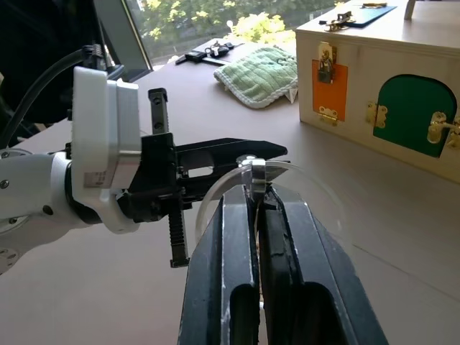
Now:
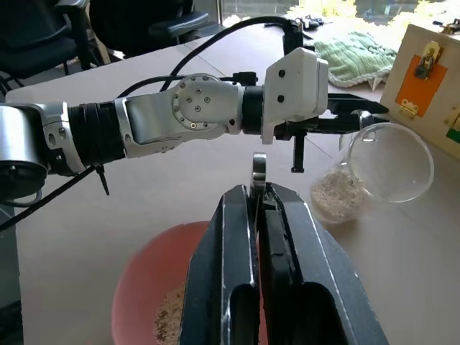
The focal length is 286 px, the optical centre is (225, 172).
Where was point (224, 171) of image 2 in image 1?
[137, 247]
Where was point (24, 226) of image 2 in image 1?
out of view
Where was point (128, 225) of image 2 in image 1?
out of view
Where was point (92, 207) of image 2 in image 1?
out of view
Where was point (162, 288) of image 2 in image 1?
out of view
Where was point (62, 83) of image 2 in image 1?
out of view
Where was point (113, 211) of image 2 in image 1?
out of view
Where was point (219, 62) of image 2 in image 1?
hidden
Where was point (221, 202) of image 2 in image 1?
on the gripper
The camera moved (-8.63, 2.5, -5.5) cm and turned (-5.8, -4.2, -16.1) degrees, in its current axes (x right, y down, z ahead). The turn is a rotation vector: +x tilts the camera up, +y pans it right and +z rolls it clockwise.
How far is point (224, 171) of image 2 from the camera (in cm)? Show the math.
Same point in image 1: (137, 247)
Lens distortion: small
Without the rotation = (137, 247) rotated by (5.8, 4.2, 16.1) degrees = (148, 193)
Parallax in x = 148 - 224 = -76 px
Pixels from centre = 148 - 225 = -77 px
Depth = (focal length * move right - pixels from centre * move ahead) / parallax = (286 * (-8.63) - (-77) * (-5.5)) / (-76) = (-2468.18 - 423.5) / (-76) = -2891.68 / (-76) = 38.0 cm
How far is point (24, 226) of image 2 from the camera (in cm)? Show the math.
Same point in image 1: out of view, so can't triangulate
Depth by eye ≈ 31.2 cm
